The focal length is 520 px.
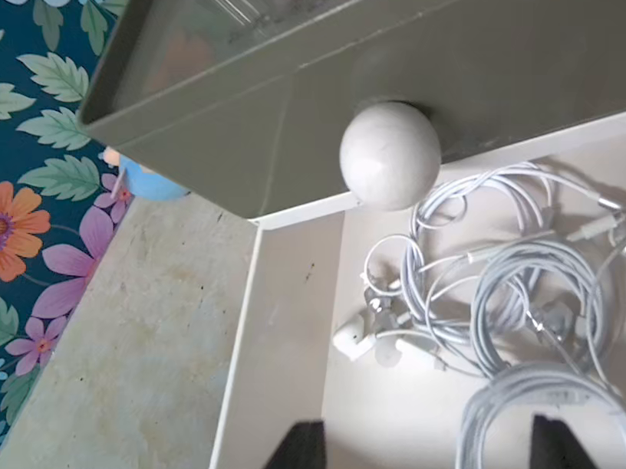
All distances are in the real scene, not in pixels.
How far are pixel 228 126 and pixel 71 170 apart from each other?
58.7 centimetres

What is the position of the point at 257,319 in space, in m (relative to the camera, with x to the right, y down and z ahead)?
(-0.020, 0.031, 0.230)

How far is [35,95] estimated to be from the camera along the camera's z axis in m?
0.65

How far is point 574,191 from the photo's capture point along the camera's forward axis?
19.2cm

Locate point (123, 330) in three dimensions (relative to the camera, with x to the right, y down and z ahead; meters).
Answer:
(-0.169, 0.078, 0.542)

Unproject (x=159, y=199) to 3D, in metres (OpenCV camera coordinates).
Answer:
(-0.144, -0.037, 0.543)

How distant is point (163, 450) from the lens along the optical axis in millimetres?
440

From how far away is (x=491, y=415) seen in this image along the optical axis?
183mm

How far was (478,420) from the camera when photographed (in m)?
0.18

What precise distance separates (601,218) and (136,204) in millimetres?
528

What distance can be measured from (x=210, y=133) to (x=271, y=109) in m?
0.03

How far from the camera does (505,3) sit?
0.10 meters

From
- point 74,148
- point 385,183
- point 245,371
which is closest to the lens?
point 385,183

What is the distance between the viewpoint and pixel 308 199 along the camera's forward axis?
0.652 ft

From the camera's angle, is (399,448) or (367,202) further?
(399,448)

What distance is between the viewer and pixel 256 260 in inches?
9.18

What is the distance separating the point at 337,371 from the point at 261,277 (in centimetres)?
5.6

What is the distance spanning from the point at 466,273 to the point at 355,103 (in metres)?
0.10

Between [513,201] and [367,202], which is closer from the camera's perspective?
[367,202]

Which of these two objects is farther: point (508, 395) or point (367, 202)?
point (508, 395)

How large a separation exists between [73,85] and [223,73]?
602mm

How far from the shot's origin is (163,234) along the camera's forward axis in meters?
0.56

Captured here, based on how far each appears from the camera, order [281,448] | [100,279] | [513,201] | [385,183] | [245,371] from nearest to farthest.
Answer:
[281,448]
[385,183]
[513,201]
[245,371]
[100,279]
